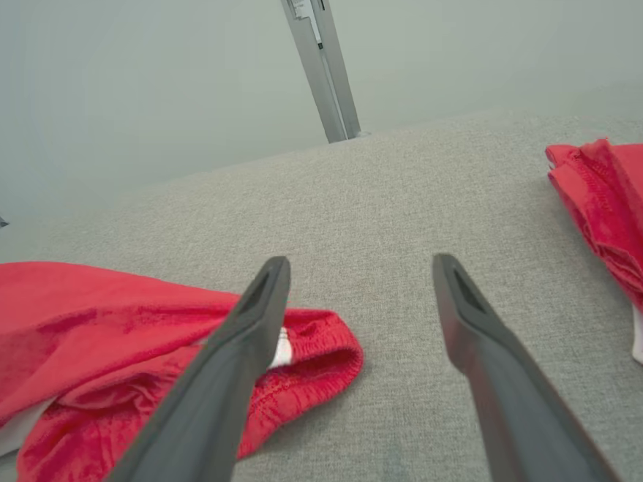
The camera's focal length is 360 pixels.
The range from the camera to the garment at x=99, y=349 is twenty centimetres.
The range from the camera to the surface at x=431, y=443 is sixteen centimetres.
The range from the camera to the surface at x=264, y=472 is seventeen centimetres.
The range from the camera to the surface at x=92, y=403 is nineteen centimetres.
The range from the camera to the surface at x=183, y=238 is thirty-four centimetres.
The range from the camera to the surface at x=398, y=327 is twenty centimetres.
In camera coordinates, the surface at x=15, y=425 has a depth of twenty centimetres.
